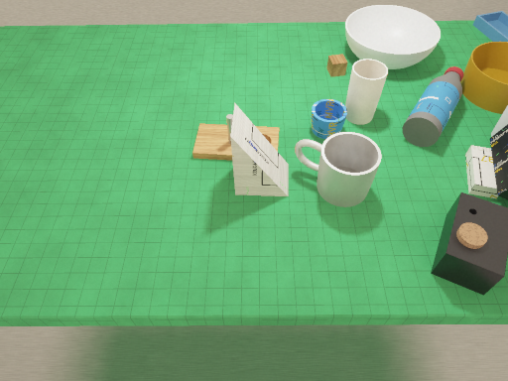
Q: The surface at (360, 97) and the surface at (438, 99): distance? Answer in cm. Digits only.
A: 11.5
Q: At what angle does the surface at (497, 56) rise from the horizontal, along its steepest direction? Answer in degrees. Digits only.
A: 87
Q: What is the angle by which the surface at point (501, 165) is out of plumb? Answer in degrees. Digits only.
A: 19
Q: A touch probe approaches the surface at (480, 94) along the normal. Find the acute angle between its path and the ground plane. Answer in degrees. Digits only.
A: 3
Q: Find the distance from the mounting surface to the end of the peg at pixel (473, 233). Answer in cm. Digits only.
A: 0.7
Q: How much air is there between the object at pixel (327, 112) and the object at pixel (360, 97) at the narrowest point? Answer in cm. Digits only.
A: 1.4
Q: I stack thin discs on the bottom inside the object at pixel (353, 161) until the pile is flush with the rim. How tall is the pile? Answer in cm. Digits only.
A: 6.3
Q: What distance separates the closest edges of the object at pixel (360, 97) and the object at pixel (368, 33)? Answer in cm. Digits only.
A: 7.3
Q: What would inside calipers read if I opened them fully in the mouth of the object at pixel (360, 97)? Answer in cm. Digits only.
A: 4.8
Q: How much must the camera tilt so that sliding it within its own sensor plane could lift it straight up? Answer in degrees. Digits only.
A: 52
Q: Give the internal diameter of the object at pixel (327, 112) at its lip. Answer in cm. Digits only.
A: 4.5
